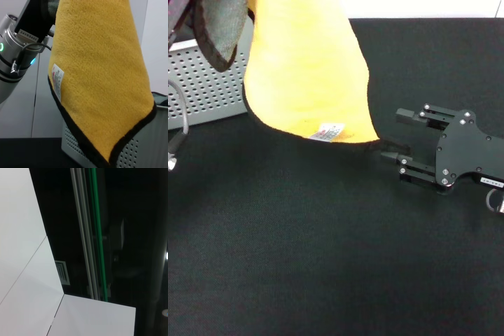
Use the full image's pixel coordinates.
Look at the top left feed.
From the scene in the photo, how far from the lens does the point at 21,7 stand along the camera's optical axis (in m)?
0.689

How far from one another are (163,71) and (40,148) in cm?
47.1

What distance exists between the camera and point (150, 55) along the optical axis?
2.609 feet

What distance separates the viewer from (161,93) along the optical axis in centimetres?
72.1

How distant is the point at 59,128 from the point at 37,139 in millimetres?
91

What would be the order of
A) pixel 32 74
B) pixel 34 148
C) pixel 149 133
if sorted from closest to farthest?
pixel 149 133 < pixel 34 148 < pixel 32 74

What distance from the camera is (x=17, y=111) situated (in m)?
0.712

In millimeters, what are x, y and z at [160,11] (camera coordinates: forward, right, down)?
(769, 276, -261)

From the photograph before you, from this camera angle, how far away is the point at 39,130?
0.743 m

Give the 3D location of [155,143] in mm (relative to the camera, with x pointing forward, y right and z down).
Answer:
(387, 130, 109)

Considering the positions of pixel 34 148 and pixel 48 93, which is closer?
pixel 34 148

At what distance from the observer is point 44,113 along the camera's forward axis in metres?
0.745

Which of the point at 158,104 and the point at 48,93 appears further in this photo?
the point at 48,93

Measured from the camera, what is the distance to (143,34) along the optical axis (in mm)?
849

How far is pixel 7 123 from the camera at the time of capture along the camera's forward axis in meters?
0.705

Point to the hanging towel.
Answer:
[98, 76]

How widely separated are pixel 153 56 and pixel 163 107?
17.64 inches

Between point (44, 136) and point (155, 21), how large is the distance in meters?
0.583
